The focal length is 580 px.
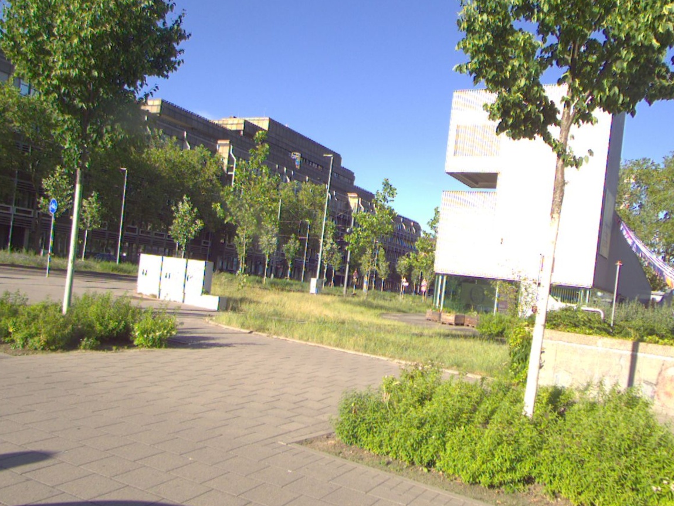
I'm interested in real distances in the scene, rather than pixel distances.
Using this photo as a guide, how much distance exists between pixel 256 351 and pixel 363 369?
183 centimetres

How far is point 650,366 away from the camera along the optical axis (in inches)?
307

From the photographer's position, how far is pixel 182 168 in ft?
242

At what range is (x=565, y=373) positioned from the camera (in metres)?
8.43

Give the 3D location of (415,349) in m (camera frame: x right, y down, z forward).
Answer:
(1.61, 1.90, 11.60)

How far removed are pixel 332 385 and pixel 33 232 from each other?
7468cm

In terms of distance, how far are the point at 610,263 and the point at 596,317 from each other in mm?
24892

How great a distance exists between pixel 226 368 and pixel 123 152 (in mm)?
3948

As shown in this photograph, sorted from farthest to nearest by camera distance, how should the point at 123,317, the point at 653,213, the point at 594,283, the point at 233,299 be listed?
1. the point at 653,213
2. the point at 594,283
3. the point at 233,299
4. the point at 123,317

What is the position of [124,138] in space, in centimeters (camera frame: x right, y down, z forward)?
(-321, -165, 923)

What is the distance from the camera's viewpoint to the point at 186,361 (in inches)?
313

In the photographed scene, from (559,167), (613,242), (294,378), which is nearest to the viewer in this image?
(559,167)

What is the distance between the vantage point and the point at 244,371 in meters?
7.65

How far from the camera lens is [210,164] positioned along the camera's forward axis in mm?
81070

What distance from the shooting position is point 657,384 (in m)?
7.73

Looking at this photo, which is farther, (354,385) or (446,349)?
(446,349)

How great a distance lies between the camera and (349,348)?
10833mm

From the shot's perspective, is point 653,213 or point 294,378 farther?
point 653,213

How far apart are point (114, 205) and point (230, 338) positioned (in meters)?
59.6

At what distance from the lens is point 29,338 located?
7.77 meters

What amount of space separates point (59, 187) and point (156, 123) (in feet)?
92.8

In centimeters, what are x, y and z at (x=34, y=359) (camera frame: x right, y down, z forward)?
(-363, 125, 721)

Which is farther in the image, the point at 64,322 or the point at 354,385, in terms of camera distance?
the point at 64,322
